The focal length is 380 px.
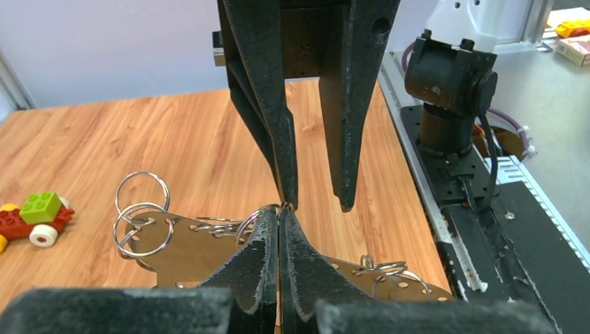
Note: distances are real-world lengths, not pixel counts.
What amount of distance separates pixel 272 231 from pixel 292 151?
0.054 m

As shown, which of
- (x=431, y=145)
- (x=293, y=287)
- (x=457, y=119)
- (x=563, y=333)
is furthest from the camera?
(x=431, y=145)

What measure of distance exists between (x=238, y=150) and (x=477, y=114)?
1.035 feet

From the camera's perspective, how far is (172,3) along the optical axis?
68.5 centimetres

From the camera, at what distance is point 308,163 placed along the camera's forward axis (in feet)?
1.703

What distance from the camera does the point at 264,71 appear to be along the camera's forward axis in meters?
0.150

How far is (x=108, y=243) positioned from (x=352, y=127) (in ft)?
1.274

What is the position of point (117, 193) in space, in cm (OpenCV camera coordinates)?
(-23.8, 3.5, 50.2)

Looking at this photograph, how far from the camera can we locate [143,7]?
27.02 inches

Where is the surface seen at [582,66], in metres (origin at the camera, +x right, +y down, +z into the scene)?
(0.468, -0.164, 0.633)

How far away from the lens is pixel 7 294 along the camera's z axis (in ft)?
1.319

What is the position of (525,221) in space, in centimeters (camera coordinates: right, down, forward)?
(24.1, 5.6, 40.3)

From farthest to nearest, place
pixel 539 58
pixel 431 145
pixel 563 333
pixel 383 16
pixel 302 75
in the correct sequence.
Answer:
pixel 539 58 → pixel 431 145 → pixel 563 333 → pixel 302 75 → pixel 383 16

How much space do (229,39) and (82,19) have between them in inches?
26.60

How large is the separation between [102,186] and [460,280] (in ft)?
1.533

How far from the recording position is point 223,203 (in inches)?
18.77

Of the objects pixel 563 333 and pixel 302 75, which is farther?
pixel 563 333

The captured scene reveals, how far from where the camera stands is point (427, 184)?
0.465 metres

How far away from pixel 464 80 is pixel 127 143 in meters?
0.493

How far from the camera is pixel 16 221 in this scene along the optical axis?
0.448 meters

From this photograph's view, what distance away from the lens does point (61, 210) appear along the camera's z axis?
0.459 m

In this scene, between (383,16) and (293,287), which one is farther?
(383,16)

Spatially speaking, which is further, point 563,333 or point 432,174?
point 432,174
